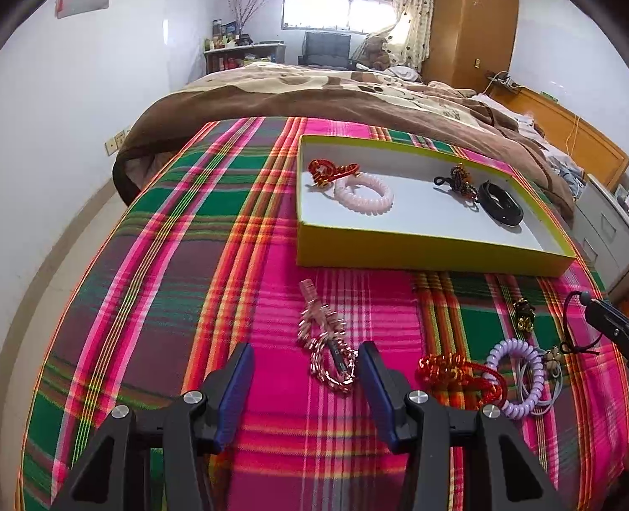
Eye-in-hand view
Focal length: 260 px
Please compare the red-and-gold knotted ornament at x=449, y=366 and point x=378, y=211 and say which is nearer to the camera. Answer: the red-and-gold knotted ornament at x=449, y=366
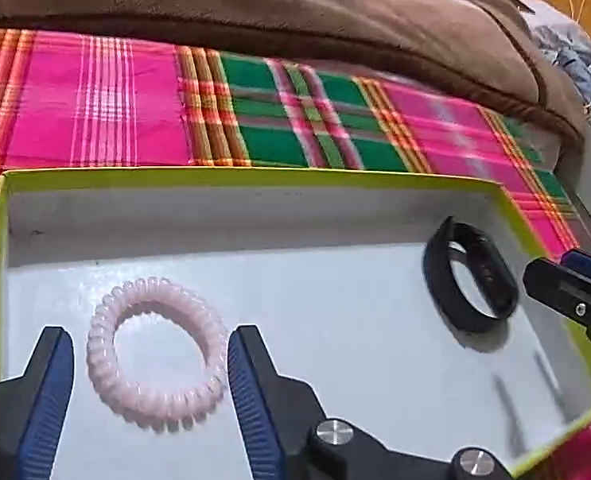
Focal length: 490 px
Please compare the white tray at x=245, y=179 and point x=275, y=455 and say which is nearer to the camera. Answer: point x=275, y=455
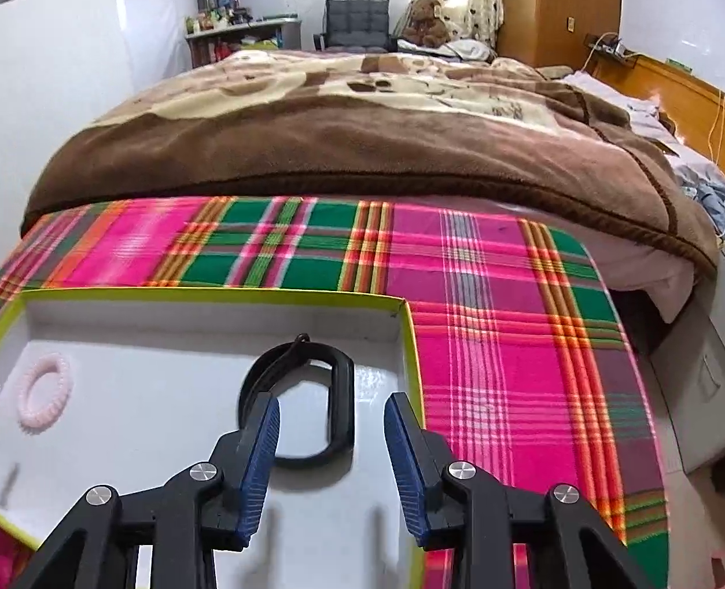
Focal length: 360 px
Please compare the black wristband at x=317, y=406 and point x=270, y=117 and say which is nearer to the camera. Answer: the black wristband at x=317, y=406
